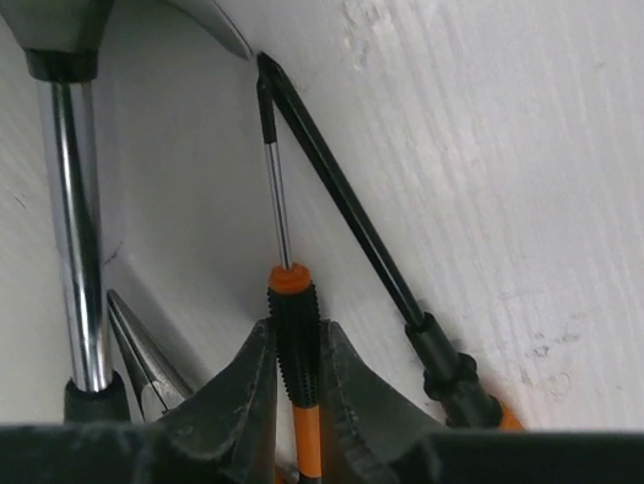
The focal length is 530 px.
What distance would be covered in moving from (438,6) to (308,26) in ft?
0.091

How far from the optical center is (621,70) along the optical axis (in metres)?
0.124

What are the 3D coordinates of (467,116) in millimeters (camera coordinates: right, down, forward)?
(34, -29, 127)

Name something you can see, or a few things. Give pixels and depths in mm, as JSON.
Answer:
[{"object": "hammer", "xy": [75, 214], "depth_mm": 120}, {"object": "pliers", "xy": [136, 367], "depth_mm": 149}, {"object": "small screwdriver", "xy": [288, 278], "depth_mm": 139}]

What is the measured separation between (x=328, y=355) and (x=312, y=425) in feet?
0.180

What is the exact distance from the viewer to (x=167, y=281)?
14.4cm

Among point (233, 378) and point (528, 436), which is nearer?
point (528, 436)

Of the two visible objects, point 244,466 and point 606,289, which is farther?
point 606,289

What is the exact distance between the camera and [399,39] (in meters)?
0.117

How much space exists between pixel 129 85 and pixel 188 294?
0.188 feet

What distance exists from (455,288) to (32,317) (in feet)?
0.397

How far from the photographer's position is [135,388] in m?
0.150

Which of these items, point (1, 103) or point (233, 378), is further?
point (1, 103)

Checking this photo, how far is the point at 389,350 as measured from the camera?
0.531ft

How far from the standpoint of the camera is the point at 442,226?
0.141 metres

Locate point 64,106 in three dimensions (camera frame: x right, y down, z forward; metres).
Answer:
(-0.054, -0.028, 0.109)

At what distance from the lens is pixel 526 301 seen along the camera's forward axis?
0.156m

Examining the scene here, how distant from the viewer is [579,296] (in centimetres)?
15.6
